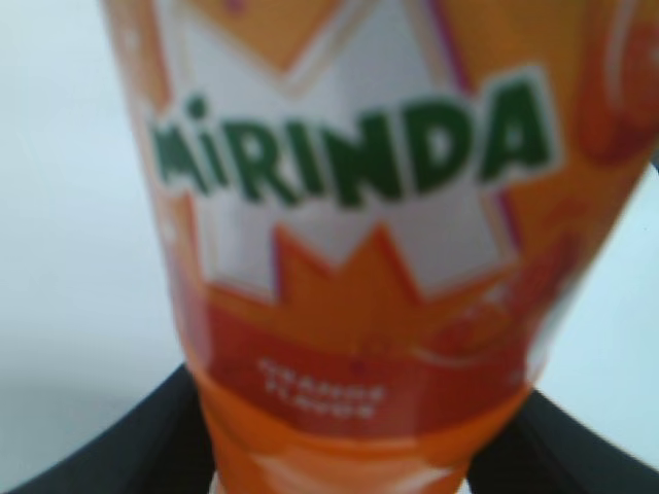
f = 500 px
estimated depth of point x=609, y=287: 8.4 inches
point x=110, y=313-point x=30, y=409 closer to camera: Point x=30, y=409
shallower of point x=80, y=195 and point x=74, y=314: Point x=74, y=314
farther from viewpoint point x=652, y=390 vs point x=99, y=273: Point x=99, y=273
direct distance point x=74, y=314–point x=110, y=313: 0.5 inches
direct distance point x=80, y=195–point x=30, y=409: 4.3 inches
d(point x=652, y=390, point x=609, y=287): 1.9 inches
